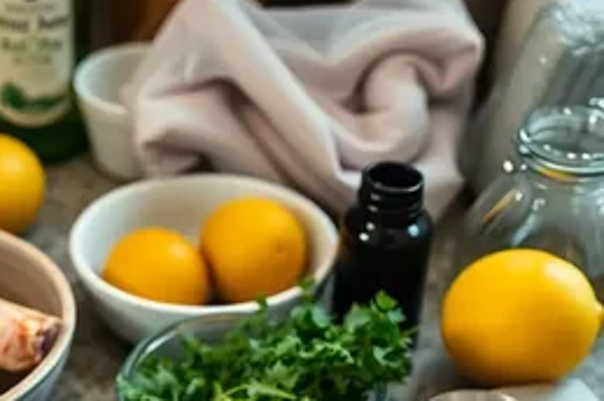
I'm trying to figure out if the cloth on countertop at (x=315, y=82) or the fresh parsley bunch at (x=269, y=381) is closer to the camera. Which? fresh parsley bunch
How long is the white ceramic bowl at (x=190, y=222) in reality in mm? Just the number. 146
